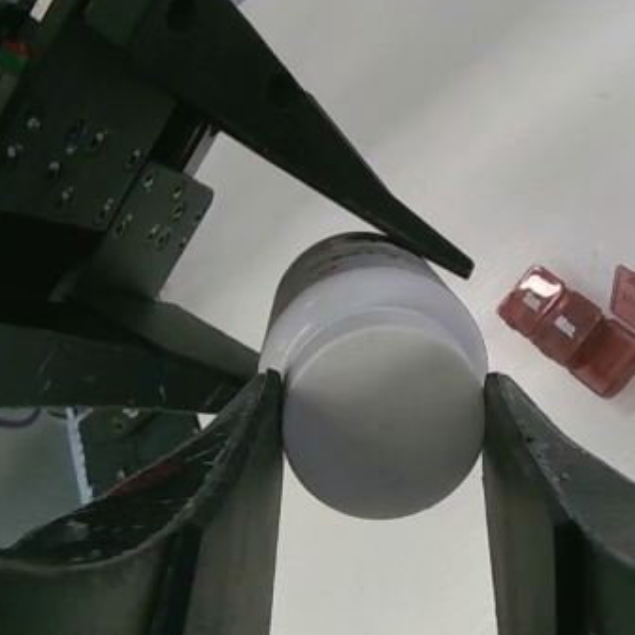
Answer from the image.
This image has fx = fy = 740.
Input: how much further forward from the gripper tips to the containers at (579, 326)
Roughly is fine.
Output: About 0.17m.
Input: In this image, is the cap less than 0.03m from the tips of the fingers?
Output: Yes
